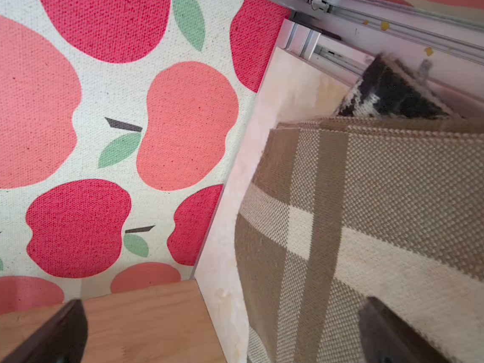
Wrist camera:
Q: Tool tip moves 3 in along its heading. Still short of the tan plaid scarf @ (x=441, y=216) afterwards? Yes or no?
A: No
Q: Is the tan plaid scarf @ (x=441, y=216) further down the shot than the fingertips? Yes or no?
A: No
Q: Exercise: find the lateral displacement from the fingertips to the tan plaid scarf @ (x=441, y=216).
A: 10 cm to the right
